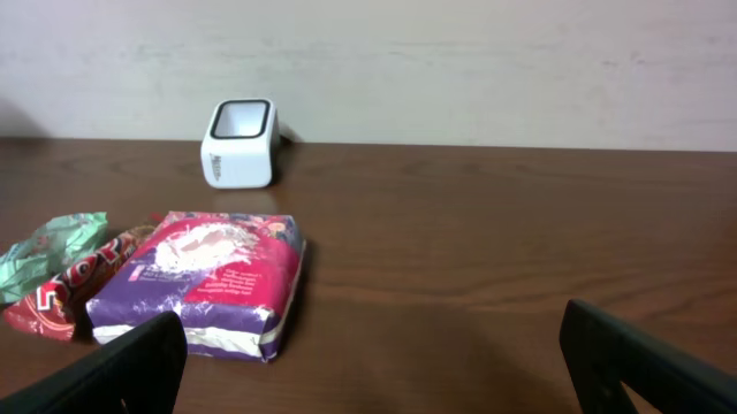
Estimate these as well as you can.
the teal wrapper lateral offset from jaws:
left 28.2 cm
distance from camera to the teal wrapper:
35.2 cm
